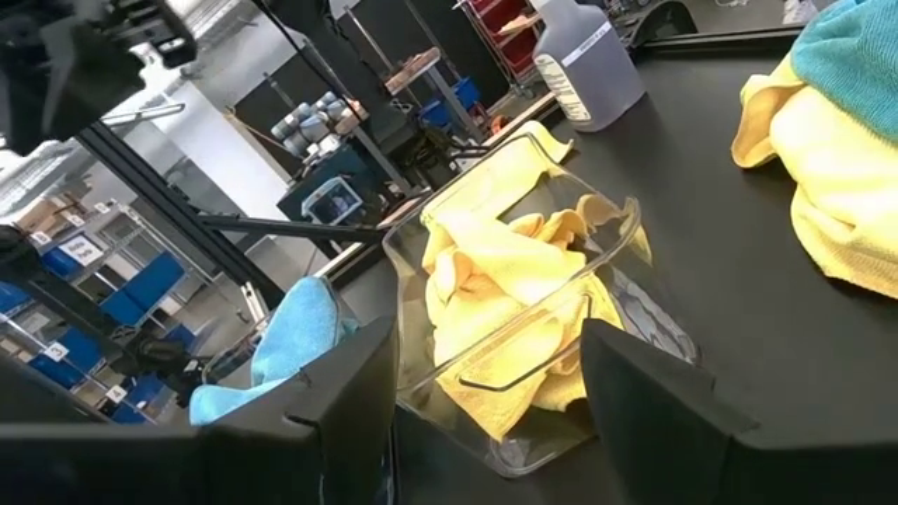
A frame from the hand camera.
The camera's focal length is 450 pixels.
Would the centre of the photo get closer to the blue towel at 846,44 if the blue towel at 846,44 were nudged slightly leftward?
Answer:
yes
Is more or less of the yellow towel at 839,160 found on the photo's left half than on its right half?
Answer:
less
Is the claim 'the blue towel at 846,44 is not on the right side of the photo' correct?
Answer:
no
